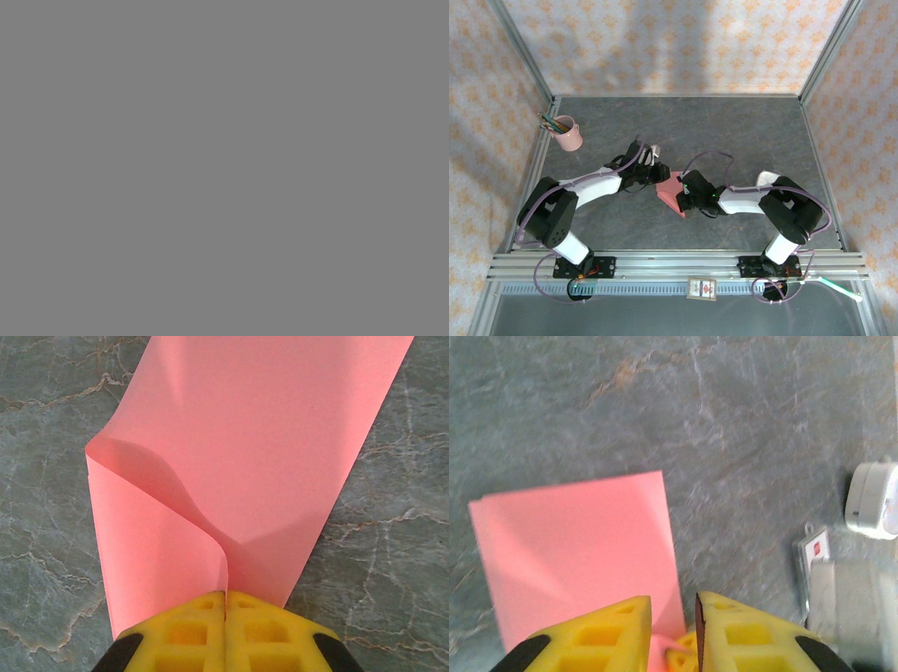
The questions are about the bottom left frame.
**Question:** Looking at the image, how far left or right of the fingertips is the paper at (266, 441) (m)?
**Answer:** Just about 0.014 m to the right.

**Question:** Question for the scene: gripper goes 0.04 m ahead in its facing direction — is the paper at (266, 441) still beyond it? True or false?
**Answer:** False.

